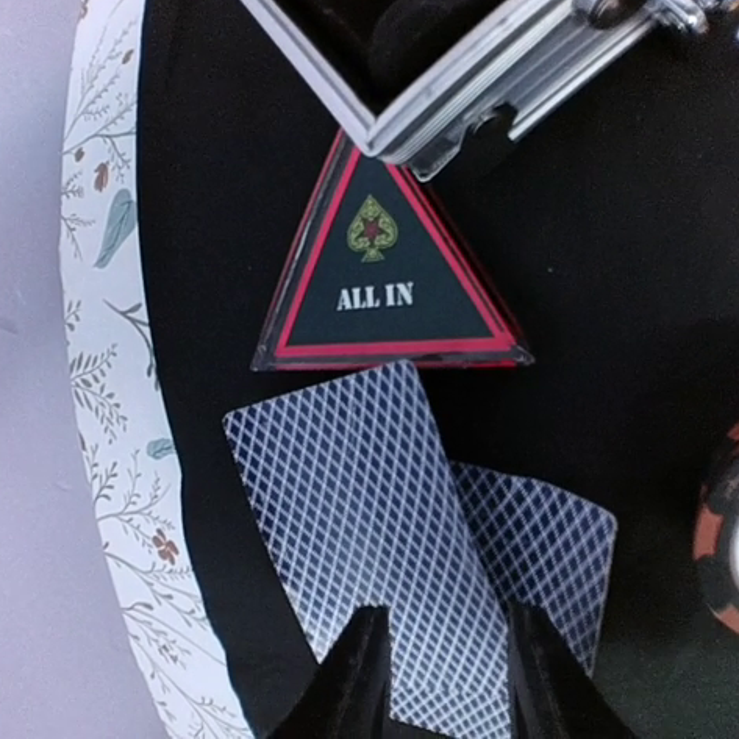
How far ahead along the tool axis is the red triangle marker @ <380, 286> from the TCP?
4.6cm
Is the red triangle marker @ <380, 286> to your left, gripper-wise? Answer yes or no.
yes
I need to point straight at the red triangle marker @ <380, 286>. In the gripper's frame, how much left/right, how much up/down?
left: 1.5cm and up: 5.2cm
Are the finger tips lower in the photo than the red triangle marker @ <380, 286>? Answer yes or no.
yes
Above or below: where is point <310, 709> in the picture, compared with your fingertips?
below
